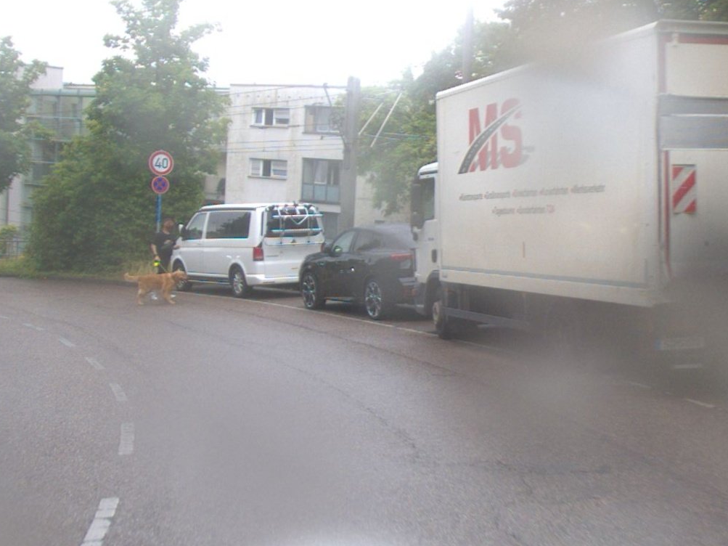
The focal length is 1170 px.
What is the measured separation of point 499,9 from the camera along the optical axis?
41816 millimetres

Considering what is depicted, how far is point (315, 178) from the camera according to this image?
65572 millimetres

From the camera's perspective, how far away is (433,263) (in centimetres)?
1737

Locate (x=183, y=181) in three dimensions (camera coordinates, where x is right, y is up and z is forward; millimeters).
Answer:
(-4701, 2288, 31306)

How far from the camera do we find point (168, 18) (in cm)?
3055

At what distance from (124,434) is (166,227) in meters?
16.4

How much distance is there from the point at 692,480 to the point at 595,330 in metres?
5.23

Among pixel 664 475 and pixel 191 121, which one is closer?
pixel 664 475

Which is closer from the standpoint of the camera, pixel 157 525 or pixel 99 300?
pixel 157 525

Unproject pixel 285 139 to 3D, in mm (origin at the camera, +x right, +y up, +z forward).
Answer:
(-4281, 7029, 65266)

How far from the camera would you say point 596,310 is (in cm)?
1267

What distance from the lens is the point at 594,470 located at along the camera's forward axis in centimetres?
779

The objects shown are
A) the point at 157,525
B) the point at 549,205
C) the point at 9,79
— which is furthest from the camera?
the point at 9,79

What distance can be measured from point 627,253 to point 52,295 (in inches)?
780

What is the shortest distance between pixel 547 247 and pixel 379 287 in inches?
277

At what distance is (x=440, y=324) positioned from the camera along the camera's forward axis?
56.0ft

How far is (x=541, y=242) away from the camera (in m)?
13.2

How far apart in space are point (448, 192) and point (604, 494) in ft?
30.8

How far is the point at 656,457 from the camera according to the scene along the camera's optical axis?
8.13 meters

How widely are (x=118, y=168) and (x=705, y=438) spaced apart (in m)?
24.9

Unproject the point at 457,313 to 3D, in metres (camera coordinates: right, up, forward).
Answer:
(1.29, -0.52, 16.04)

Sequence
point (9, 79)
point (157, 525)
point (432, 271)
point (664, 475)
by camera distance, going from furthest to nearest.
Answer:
1. point (9, 79)
2. point (432, 271)
3. point (664, 475)
4. point (157, 525)
